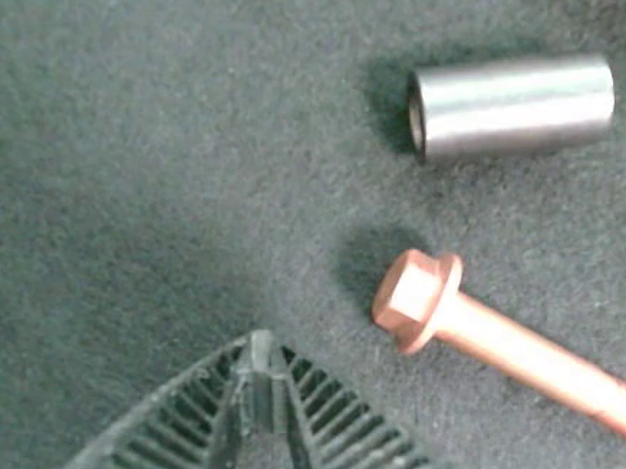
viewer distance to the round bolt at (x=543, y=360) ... 5.8 in
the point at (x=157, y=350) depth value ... 6.2 in
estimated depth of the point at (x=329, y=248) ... 6.2 in
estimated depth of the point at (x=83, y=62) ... 6.4 in
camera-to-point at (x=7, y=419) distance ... 6.2 in
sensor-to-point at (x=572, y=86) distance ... 5.4 in
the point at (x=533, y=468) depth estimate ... 6.2 in
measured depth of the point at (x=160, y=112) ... 6.3 in
